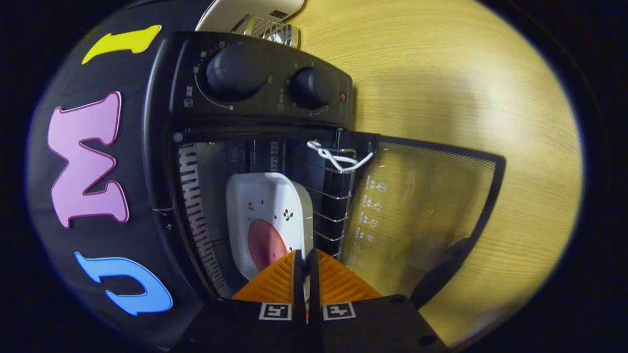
black toaster oven (x, y) = x=163, y=134
small red lamp pixel = x=341, y=96
farther target (the spot at x=383, y=179, the spot at x=461, y=147) = the spot at x=383, y=179
